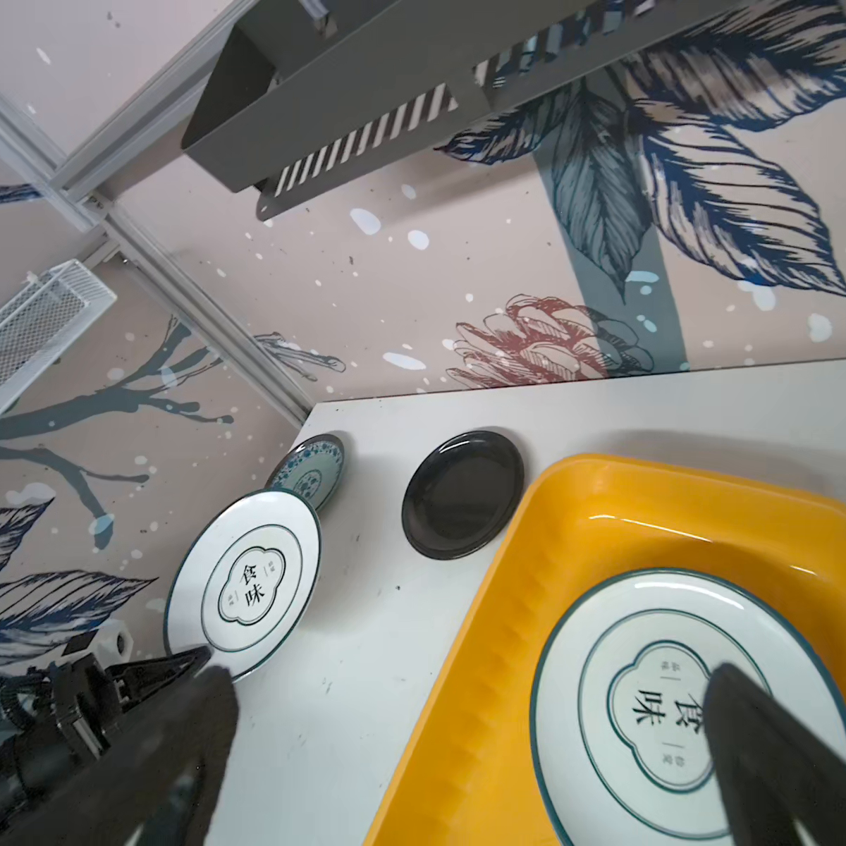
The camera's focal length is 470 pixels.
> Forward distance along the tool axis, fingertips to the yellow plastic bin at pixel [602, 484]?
I'd say 11.0 in.
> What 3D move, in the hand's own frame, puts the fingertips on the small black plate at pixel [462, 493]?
Move 0.4 in to the left, 8.7 in down and 14.9 in forward.
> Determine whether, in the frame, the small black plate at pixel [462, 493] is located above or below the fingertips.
In the frame, the small black plate at pixel [462, 493] is above the fingertips.
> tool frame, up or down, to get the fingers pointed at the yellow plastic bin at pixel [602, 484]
The gripper should go down.
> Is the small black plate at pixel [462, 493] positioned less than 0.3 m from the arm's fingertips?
no
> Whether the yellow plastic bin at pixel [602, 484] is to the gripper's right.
yes
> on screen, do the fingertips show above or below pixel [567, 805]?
The fingertips appear above pixel [567, 805] in the image.
